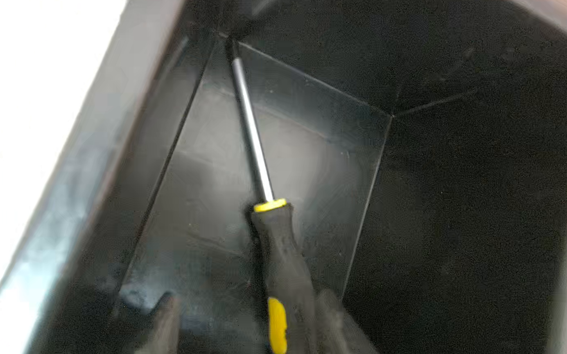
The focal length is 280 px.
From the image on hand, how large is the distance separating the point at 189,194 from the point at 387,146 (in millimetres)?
102

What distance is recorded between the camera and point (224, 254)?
12.6 centimetres

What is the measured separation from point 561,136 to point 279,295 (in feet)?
0.358

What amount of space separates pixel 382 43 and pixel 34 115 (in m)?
0.141

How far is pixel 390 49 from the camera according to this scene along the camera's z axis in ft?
0.318

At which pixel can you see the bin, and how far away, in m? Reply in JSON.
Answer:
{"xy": [468, 59], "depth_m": 0.090}

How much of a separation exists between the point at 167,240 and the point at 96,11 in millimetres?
102

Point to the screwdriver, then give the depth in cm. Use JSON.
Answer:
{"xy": [277, 249], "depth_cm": 12.8}

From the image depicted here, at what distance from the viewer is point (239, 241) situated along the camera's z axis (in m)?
0.128

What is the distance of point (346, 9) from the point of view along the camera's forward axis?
0.085 metres

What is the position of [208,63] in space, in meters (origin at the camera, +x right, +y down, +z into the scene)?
(-0.036, -0.050, 0.123)

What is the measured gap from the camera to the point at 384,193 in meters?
0.143

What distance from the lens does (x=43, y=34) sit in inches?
4.08

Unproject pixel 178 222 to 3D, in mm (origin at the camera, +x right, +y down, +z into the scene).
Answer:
(-47, 19, 119)

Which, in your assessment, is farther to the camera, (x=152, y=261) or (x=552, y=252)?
(x=152, y=261)

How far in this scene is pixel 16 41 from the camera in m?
0.101

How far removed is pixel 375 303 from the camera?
129 mm

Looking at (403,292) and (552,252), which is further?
(403,292)

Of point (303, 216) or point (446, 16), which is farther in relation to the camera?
point (303, 216)
